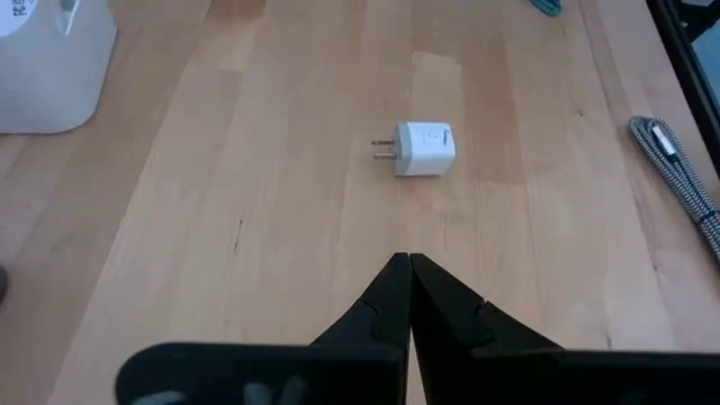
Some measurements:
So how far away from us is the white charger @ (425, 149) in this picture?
roughly 25.1 cm
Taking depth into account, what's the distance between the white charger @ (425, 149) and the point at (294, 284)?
roughly 12.5 cm
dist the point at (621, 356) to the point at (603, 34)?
roughly 47.0 cm
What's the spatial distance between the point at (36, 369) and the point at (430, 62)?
roughly 34.9 cm
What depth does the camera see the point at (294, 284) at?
roughly 22.8 cm
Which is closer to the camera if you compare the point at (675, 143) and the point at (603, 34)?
the point at (675, 143)
